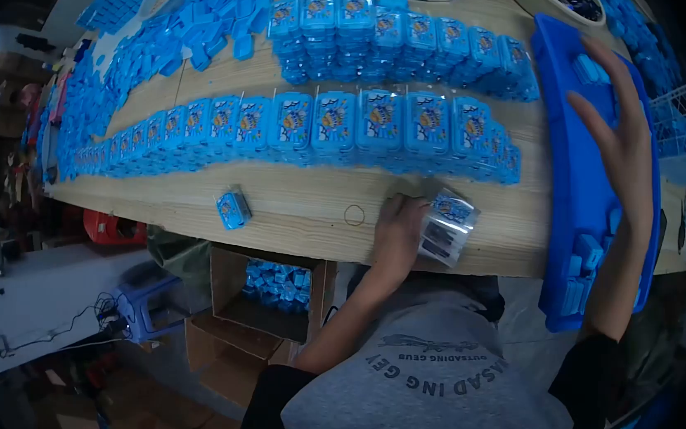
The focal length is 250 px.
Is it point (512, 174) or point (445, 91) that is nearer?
point (512, 174)

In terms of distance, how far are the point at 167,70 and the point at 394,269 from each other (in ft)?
2.342

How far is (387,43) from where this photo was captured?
10.01 inches

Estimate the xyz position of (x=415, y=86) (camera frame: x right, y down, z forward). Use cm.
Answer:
(12.0, -20.8, 36.7)

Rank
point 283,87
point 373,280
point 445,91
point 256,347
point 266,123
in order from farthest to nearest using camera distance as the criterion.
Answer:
point 256,347 > point 283,87 > point 445,91 > point 373,280 > point 266,123

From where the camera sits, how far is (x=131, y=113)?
20.64 inches

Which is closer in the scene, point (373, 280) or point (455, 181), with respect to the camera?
point (373, 280)

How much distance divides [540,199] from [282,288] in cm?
100.2

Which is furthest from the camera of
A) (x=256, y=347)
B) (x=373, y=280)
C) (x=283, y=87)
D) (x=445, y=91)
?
(x=256, y=347)

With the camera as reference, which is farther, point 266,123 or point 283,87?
point 283,87

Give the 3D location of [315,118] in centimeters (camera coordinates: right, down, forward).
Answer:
(-2.5, -8.9, 22.3)

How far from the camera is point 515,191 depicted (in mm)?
359

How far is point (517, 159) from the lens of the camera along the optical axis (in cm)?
30.8

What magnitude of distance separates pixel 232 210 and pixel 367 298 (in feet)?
0.849

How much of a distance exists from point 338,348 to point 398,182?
0.850ft

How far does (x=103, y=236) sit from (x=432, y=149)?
174.4 cm

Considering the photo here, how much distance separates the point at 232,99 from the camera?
24.1cm

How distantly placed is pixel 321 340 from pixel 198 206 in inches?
14.44

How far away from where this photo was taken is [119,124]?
1.770 feet

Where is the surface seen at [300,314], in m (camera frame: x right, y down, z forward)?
(-0.190, 0.451, 1.071)

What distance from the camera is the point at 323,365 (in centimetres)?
30.5

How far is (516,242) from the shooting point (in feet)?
1.186

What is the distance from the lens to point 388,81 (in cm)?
36.6
